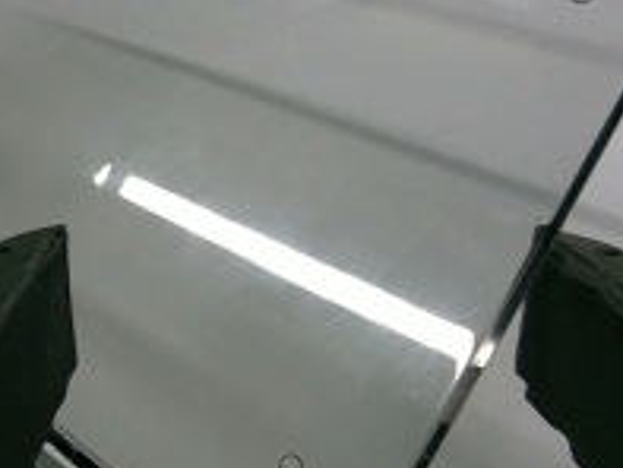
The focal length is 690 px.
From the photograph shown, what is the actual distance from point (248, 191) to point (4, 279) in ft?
0.336

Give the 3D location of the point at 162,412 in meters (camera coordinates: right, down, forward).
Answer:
(-0.028, 0.034, 0.128)

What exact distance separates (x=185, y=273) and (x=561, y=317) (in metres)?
0.097

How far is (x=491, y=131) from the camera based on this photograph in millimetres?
176

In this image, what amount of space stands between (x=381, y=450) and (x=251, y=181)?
83mm

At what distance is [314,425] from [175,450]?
2.5 cm

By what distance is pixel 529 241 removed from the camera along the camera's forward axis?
15.0 cm

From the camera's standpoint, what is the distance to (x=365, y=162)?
0.174 m

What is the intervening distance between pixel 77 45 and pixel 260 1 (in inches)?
2.52

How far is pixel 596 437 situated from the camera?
0.079 m

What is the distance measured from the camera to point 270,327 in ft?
0.468

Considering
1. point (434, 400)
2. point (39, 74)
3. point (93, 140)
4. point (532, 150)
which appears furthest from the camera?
point (39, 74)

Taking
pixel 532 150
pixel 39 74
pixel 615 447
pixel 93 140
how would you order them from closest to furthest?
1. pixel 615 447
2. pixel 532 150
3. pixel 93 140
4. pixel 39 74

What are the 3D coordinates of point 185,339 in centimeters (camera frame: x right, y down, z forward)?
(-2.7, 2.3, 14.5)

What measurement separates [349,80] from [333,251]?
0.060 metres

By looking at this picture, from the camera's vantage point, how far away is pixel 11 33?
0.776 ft

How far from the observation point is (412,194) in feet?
0.546

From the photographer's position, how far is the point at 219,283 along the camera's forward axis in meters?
0.157

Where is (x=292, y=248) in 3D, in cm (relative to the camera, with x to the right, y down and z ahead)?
(-0.5, 0.3, 16.1)

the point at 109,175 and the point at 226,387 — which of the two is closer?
the point at 226,387

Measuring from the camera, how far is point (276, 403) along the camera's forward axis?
126 millimetres

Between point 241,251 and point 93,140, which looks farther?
point 93,140

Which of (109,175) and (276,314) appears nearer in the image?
(276,314)
